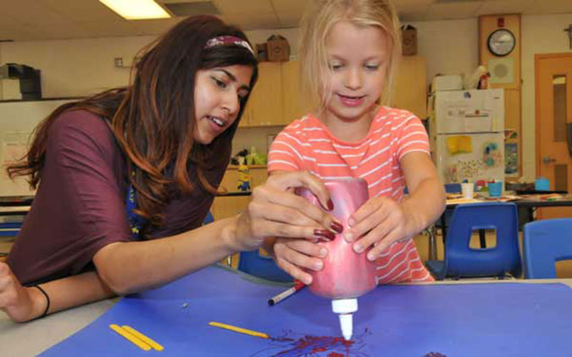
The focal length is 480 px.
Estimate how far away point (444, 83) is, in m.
5.348
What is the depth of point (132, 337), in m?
0.729
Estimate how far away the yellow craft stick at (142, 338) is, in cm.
72.9
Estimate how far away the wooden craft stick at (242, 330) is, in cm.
75.1
